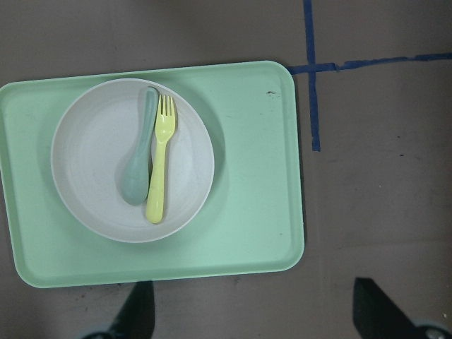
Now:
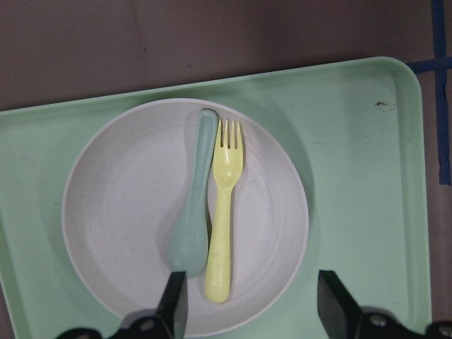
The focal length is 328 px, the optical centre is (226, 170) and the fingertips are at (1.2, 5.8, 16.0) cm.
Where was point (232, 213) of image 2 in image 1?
[167, 160]
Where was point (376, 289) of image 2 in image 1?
[267, 222]
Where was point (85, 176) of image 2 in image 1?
[68, 128]
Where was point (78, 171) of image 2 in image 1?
[63, 124]
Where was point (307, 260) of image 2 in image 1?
[219, 197]
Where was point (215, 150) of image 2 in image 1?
[156, 115]
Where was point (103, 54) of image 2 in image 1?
[86, 48]
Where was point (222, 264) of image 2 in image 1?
[158, 195]
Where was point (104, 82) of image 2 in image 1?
[85, 67]
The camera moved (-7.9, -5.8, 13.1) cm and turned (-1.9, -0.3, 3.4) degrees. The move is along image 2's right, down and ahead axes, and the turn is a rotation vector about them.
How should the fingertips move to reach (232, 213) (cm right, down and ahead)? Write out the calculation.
In image 1: (167, 160)
Lens distortion: small
With the camera's turn undone = (167, 160) rotated by (1.9, 0.3, -3.4) degrees = (168, 153)
Parallax in x = 168 - 232 = -64 px
Pixels from centre = 168 - 226 = -58 px
Depth = (focal length · move right - pixels from centre · move ahead) / parallax = (328 · (-7.9) - (-58) · 13.1) / (-64) = (-2591.2 - (-759.8)) / (-64) = -1831.4 / (-64) = 28.6 cm
Right of the camera = (x - centre x) · depth / focal length = (232 - 226) · 28.6 / 328 = 0.5 cm
Down from the camera = (y - centre y) · depth / focal length = (213 - 170) · 28.6 / 328 = 3.7 cm
Offset = (right, down, depth) - fingertips = (0.5, 3.7, 28.6) - (1.2, 5.8, 16.0) = (-0.7, -2.1, 12.6) cm
Between the fingers? no
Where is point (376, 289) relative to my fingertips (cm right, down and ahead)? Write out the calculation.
In image 1: (267, 222)
Lens distortion: small
With the camera's turn undone = (267, 222) rotated by (1.9, 0.3, -3.4) degrees = (271, 208)
Parallax in x = 271 - 376 = -105 px
Pixels from centre = 271 - 226 = 45 px
Depth = (focal length · move right - pixels from centre · move ahead) / parallax = (328 · (-7.9) - 45 · 13.1) / (-105) = (-2591.2 - 589.5) / (-105) = -3180.7 / (-105) = 30.3 cm
Right of the camera = (x - centre x) · depth / focal length = (376 - 226) · 30.3 / 328 = 13.9 cm
Down from the camera = (y - centre y) · depth / focal length = (289 - 170) · 30.3 / 328 = 11.0 cm
Offset = (right, down, depth) - fingertips = (13.9, 11.0, 30.3) - (1.2, 5.8, 16.0) = (12.7, 5.2, 14.3) cm
Between the fingers? no
